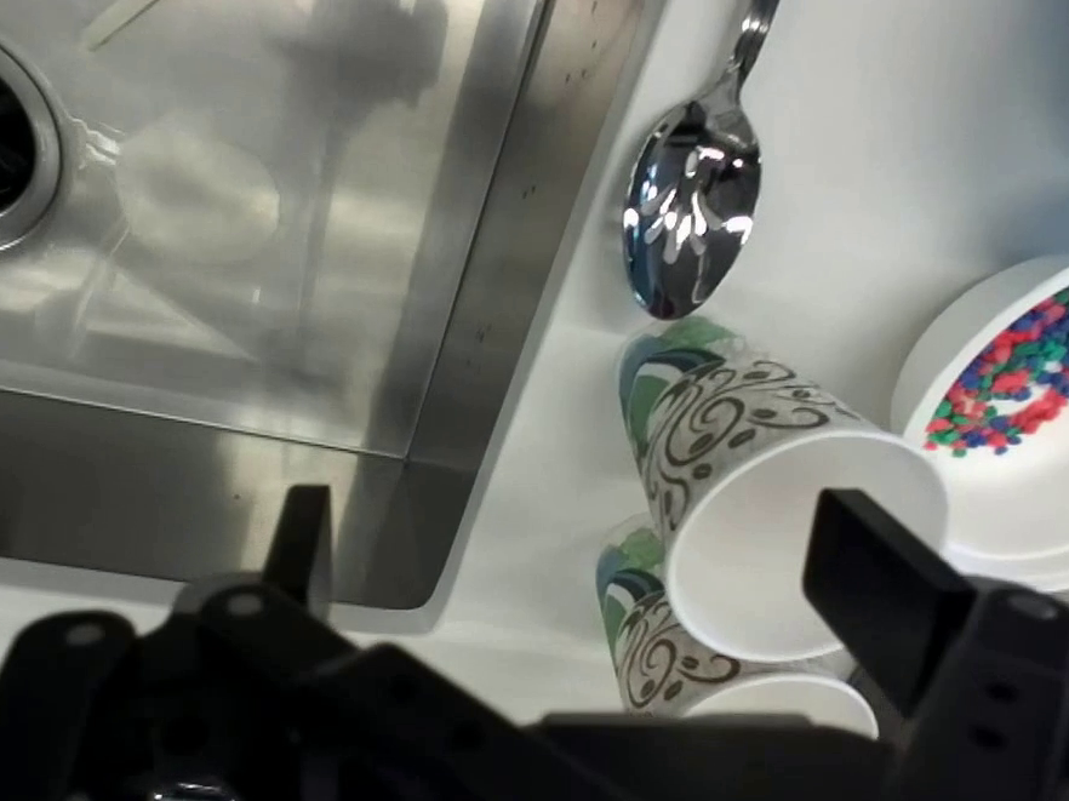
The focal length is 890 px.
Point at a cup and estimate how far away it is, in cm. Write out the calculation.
Position in the image: (749, 440)
Opposite edges: (675, 613), (820, 387)
Size in the image = sqrt((820 - 675)^2 + (613 - 387)^2) = 269 px
Physical size ≈ 8.5 cm
Distance = focal length * physical size / size in the image = 890 * 8.5 / 269 = 28.1 cm
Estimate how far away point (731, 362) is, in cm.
30.4
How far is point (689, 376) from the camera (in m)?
0.31
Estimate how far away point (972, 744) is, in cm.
8.3
